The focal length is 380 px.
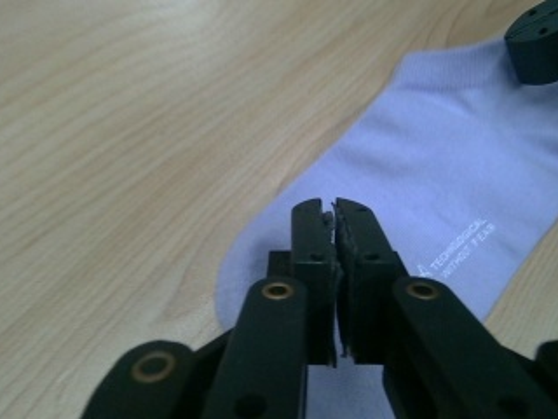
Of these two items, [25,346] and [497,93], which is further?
[497,93]

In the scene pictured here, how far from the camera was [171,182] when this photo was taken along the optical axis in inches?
6.02

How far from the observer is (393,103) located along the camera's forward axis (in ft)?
0.553

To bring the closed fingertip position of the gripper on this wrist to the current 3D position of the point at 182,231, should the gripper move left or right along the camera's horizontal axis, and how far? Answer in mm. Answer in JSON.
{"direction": "left", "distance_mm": 49}

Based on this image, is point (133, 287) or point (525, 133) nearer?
point (133, 287)

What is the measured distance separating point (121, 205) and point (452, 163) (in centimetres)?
13.7

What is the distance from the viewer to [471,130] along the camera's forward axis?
166mm

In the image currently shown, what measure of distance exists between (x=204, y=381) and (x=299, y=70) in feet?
0.501

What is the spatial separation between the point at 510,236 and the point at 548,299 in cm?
2.6

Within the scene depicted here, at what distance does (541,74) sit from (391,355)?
146 mm

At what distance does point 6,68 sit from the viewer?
175 mm

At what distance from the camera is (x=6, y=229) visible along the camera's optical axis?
142mm

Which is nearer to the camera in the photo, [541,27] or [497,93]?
[541,27]

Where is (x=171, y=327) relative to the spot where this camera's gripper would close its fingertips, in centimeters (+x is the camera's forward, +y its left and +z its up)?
(1.6, 4.9, -3.2)

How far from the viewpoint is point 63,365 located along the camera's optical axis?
0.405ft

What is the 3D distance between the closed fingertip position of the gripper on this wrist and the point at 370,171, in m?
0.053

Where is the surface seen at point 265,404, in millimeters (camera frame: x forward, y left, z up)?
(48, 2, -25)

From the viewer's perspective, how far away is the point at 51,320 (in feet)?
0.424

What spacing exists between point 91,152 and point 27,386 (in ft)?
0.287

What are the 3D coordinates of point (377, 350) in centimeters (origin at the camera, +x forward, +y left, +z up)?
(7.8, -2.1, -2.9)

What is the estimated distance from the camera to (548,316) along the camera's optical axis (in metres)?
0.135

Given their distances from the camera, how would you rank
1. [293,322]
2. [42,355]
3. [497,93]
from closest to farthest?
1. [293,322]
2. [42,355]
3. [497,93]

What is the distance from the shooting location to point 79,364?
0.124m

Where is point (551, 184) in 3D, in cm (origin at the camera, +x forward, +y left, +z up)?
(15.7, -11.6, 1.1)

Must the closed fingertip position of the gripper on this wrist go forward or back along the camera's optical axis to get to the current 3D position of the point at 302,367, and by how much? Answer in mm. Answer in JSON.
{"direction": "back", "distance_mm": 59}

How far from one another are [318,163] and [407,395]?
0.346 ft

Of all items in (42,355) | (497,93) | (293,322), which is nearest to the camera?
(293,322)
